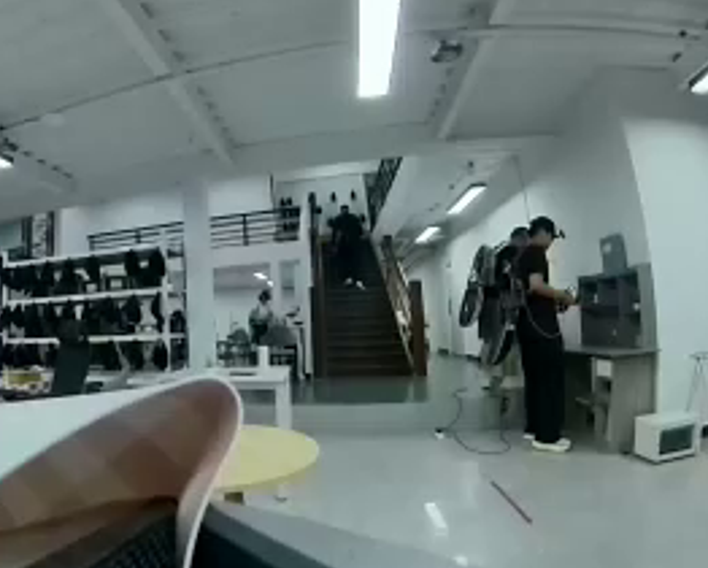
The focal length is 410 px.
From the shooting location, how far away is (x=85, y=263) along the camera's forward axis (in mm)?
3172

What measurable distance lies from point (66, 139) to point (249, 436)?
330.5 centimetres

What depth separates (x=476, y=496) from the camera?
2.35 metres

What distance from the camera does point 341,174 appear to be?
568.2cm

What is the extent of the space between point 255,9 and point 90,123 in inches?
69.44

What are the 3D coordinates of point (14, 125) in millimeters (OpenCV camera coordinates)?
(-2581, -1363, 2376)

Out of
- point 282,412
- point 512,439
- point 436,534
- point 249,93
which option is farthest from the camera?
point 512,439

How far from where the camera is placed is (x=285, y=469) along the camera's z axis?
2.962ft

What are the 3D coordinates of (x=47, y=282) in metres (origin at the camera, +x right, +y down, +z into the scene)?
(-2.888, -0.035, 3.151)

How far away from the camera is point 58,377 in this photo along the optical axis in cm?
204.4

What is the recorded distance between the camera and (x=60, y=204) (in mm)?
3698

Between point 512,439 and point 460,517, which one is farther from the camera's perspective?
point 512,439

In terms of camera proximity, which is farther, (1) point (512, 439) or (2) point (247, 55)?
(1) point (512, 439)

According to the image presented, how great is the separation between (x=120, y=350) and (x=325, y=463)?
6.567 feet

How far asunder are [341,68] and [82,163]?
2.71 metres

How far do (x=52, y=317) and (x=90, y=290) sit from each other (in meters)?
0.48

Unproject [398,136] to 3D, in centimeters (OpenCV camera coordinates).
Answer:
(45.9, -136.2, 391.5)

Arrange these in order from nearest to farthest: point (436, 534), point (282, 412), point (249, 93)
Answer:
point (436, 534) < point (282, 412) < point (249, 93)

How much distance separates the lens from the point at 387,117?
374.3 cm

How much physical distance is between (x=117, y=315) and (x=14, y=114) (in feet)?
6.41

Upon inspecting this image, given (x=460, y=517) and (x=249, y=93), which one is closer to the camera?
(x=460, y=517)

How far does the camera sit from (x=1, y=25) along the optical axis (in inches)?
57.98

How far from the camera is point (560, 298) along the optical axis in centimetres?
319.1
